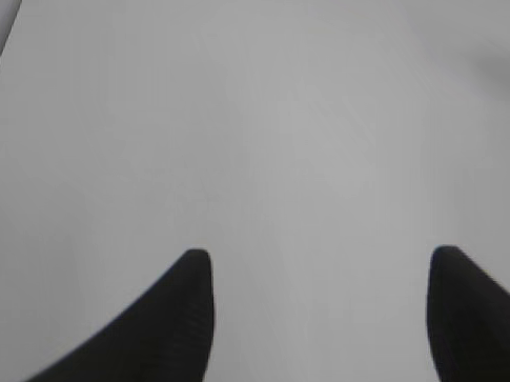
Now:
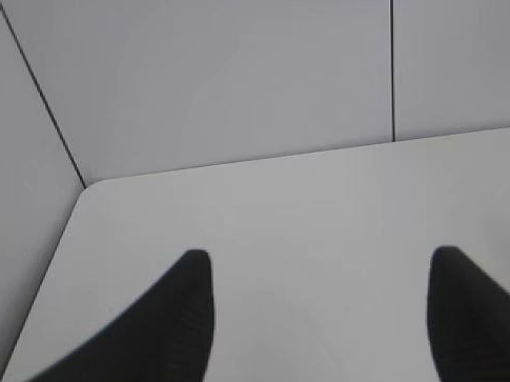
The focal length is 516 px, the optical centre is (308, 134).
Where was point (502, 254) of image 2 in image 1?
[410, 28]
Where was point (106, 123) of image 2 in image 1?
out of view
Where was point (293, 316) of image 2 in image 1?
[230, 76]
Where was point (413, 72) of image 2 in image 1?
out of view
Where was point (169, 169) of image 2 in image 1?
out of view
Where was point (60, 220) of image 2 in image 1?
[7, 11]
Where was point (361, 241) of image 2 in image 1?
[291, 23]
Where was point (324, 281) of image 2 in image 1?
[257, 52]
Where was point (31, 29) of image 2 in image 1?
out of view
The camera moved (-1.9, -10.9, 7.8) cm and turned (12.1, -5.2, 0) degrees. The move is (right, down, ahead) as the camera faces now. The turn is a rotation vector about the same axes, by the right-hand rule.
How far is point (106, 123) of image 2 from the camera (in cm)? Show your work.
Match in image 1: out of view, so can't triangulate
Depth ≈ 61.3 cm
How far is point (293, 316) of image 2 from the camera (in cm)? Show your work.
Match in image 1: (230, 76)
Lens distortion: small
Corrected for the turn = (230, 76) rotated by (-12.1, 5.2, 0) degrees = (278, 185)
Parallax in y = 185 − 316 = -131 px
Pixels from centre = 185 − 134 = 51 px
Depth = (focal length × move down − pixels from centre × move ahead) / parallax = (516 × (-10.9) − 51 × 7.8) / (-131) = (-5624.4 − 397.8) / (-131) = -6022.2 / (-131) = 46.0 cm
